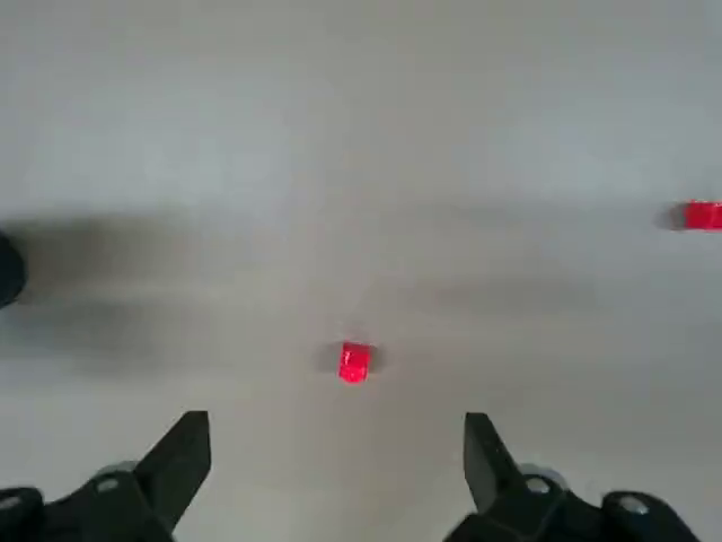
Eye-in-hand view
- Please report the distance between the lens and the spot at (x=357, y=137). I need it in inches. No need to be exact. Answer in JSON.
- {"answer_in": 19}
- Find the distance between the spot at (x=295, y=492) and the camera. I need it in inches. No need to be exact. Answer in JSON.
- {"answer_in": 22}
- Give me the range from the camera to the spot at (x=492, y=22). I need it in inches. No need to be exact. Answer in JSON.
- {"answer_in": 18}
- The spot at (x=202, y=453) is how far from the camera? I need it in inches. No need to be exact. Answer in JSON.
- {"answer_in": 5}
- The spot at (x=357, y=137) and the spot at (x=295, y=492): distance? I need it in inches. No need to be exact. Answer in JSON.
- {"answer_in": 17}
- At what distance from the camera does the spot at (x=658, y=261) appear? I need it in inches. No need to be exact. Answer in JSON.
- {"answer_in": 20}
